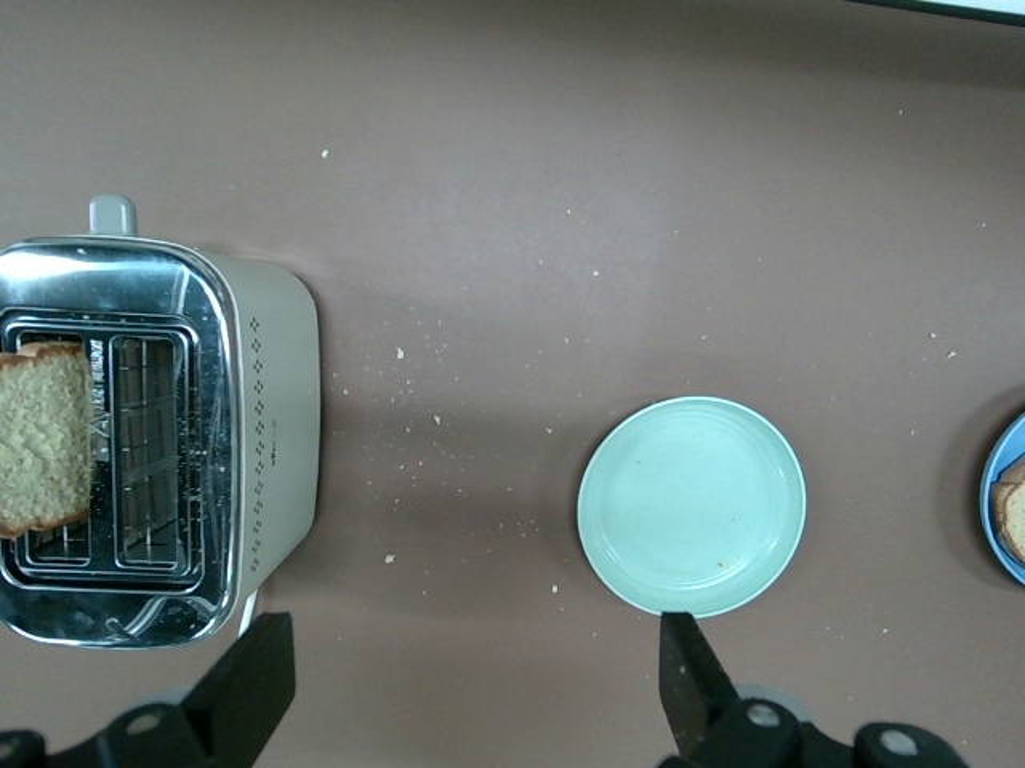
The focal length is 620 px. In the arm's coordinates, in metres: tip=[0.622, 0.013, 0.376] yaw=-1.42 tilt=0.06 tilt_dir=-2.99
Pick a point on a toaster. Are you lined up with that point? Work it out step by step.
Toaster: at (242, 432)
Spot straight below the gripper: (506, 399)
Gap right in the picture ≈ -0.153 m
Gap up in the picture ≈ 0.011 m, after correcting for the viewing angle (in raw pixels, the point is below the landing spot)
Picture right, in the arm's axes = (cos(yaw), sin(yaw)) = (cos(-1.42), sin(-1.42)) = (0.150, -0.989)
Picture up, in the arm's axes = (-sin(yaw), cos(yaw)) = (0.989, 0.150)
Move = gap right × picture right + gap up × picture up = -0.153 × (0.150, -0.989) + 0.011 × (0.989, 0.150) = (-0.012, 0.153) m
Target = tip + move = (0.622, 0.013) + (-0.012, 0.153) = (0.610, 0.166) m
Distance to move = √((-0.012)² + 0.153²) = 0.153 m
Lined up (within 0.02 m)? 0.153 ≥ 0.02, so no
